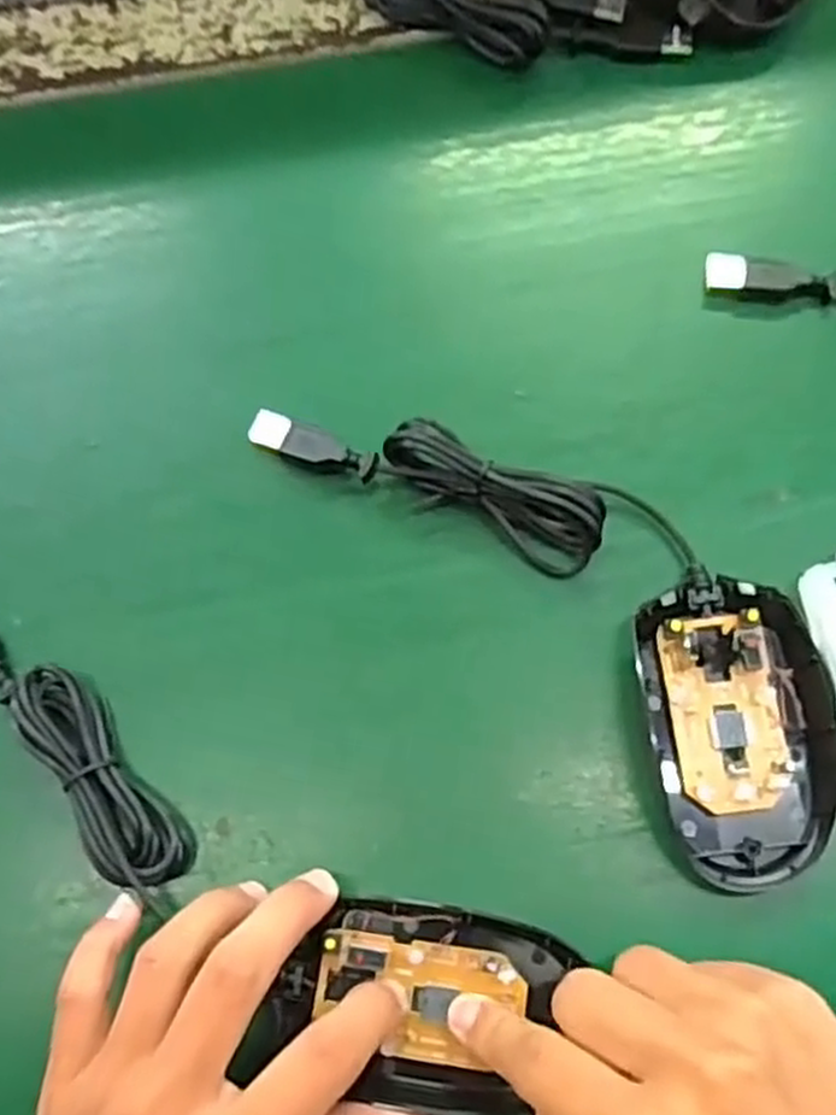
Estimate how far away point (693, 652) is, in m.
0.32
